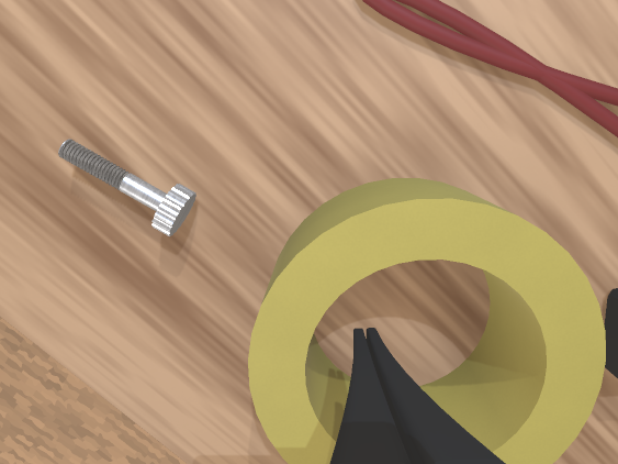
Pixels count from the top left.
As far as I can tell, point 1,428 is 41 inches from the camera.
Looking through the camera, the bolt at 164,203 is about 6 inches away.
The distance separating the bolt at 164,203 and point 596,240 is roughly 7 inches.
Measured from the camera, the closer of point 515,23 and point 79,323 is point 515,23.
From the viewpoint of this photo, point 204,122 is 7 inches away.
Point 596,240 lies at roughly 7 inches from the camera.
The photo places point 192,122 at a depth of 7 inches.
